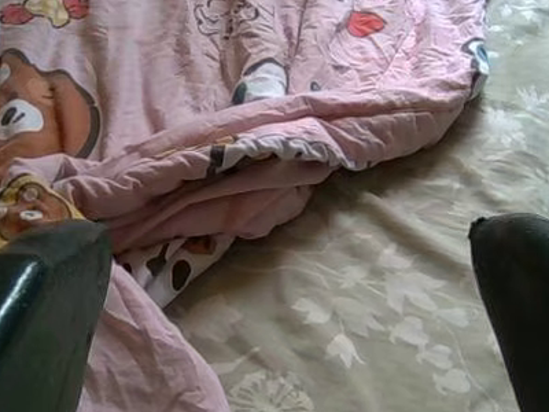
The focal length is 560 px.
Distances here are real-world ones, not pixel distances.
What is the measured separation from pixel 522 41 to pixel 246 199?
0.544 meters

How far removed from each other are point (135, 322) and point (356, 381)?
0.569 feet

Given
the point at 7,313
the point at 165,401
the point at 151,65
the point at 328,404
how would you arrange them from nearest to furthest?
1. the point at 7,313
2. the point at 165,401
3. the point at 328,404
4. the point at 151,65

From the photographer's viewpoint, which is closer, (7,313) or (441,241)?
(7,313)

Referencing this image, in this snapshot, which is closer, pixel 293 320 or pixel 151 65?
pixel 293 320

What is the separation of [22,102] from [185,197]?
25.3cm

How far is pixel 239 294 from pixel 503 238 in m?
0.365

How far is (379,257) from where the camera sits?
1.601ft

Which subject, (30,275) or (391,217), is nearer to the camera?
(30,275)

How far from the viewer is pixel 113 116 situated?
0.564m

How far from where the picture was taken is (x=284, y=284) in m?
0.456

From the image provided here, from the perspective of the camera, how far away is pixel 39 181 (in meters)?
0.371

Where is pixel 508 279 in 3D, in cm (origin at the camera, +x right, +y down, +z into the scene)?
(3.8, 1.2, 8.9)

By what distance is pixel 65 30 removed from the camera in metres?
0.661

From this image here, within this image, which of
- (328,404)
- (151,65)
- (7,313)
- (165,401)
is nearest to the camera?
(7,313)

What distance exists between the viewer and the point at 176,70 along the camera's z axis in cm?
63.2

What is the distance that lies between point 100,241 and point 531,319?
72 mm

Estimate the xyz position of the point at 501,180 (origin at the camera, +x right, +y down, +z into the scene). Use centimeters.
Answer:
(23.5, -2.6, 56.9)

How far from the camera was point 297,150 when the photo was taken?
45.8 centimetres

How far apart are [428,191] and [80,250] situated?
50.0 cm

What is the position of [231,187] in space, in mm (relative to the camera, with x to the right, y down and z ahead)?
(-36, -15, 443)

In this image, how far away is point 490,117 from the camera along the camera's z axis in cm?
64.3

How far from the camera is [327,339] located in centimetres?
42.5
